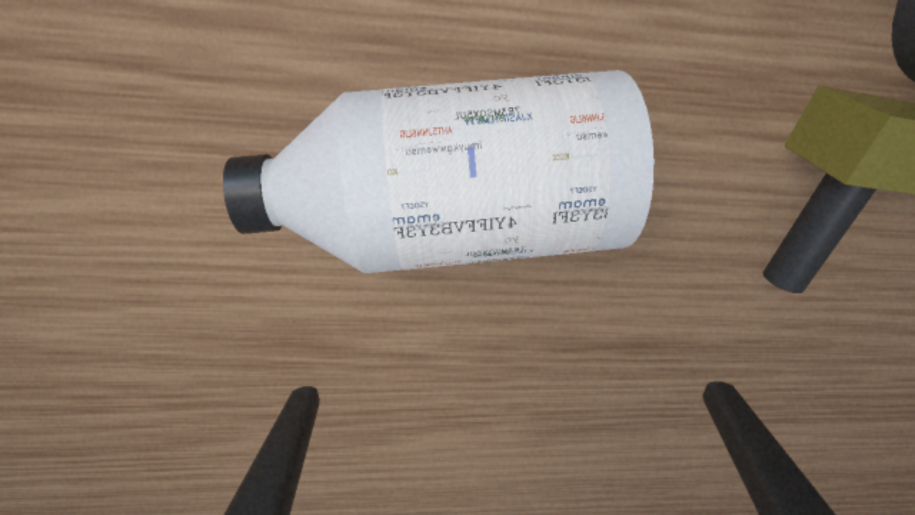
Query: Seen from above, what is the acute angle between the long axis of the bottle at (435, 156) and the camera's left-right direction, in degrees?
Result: 3 deg.
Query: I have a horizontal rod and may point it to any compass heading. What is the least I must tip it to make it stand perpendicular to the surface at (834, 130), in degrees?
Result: 0 deg.
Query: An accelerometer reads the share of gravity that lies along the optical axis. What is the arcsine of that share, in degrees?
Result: 55 deg.
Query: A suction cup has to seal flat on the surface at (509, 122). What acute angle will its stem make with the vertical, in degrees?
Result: 54 deg.
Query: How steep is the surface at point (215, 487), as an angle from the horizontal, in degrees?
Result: 0 deg.
